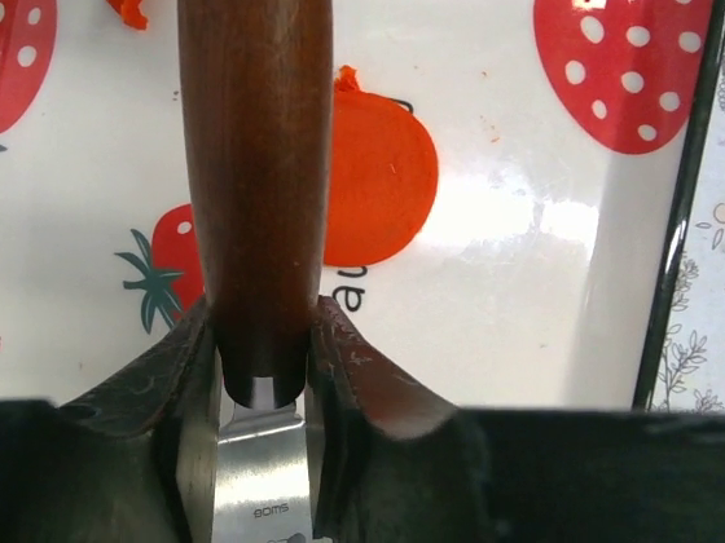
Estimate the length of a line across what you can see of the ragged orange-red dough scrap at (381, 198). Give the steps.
True span ≈ 5.7 cm
Edge pixels: (378, 261), (388, 99)
Span in pixels = √((388 − 378)² + (261 − 99)²) = 162 px
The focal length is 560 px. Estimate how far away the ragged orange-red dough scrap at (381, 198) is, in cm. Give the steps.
Distance from the camera = focal length × true span / span in pixels = 560 × 5.7 / 162 = 19.7 cm
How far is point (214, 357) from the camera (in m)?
0.109
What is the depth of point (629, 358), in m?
0.196
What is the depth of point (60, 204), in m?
0.201
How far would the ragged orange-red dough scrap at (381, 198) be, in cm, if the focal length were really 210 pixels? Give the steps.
Distance from the camera = focal length × true span / span in pixels = 210 × 5.7 / 162 = 7.4 cm
